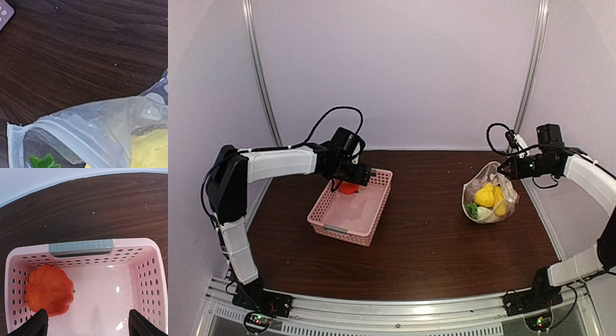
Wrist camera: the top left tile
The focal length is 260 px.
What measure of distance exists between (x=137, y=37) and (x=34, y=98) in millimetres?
169

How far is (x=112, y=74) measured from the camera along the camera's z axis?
1.095 feet

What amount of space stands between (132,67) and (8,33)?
9.22 inches

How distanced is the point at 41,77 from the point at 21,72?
1.58 inches

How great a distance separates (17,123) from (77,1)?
0.208 meters

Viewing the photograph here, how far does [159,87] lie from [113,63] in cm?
7.1

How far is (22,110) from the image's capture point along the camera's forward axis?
0.377m

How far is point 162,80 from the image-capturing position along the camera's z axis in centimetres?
30.0

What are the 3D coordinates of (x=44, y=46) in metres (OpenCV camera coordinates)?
(-0.060, -0.056, 0.394)

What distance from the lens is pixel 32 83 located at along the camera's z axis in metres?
0.384

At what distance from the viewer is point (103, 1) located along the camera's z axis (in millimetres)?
374

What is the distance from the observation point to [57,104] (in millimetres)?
355

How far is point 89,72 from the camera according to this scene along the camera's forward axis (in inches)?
13.74

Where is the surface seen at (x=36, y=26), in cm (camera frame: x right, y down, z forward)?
(-7.9, -9.2, 41.5)

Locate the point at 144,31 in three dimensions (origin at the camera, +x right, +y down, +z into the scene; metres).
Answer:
(0.080, -0.070, 0.332)

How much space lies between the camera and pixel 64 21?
39.4 cm

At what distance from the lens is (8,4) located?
464 millimetres
